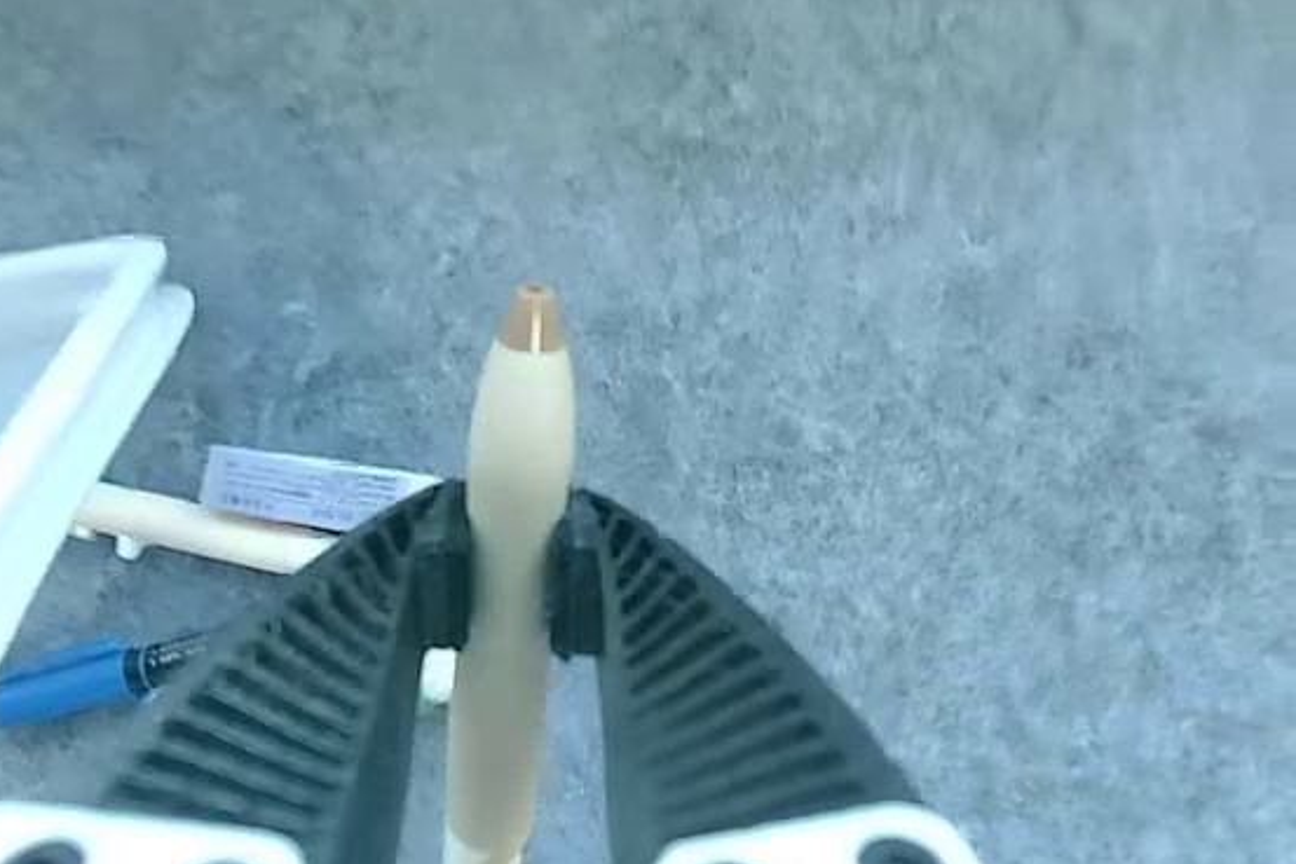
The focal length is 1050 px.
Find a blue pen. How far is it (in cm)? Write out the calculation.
Location: (94, 675)
Edge pixels: (90, 642), (105, 705)
Apparent size = √((105 − 90)² + (705 − 642)²) = 65 px
Physical size ≈ 1.6 cm
Distance from the camera = focal length × physical size ÷ apparent size = 1050 × 1.6 ÷ 65 = 25.8 cm
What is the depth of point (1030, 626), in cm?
23.7
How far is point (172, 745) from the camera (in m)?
0.085
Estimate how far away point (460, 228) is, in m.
0.270
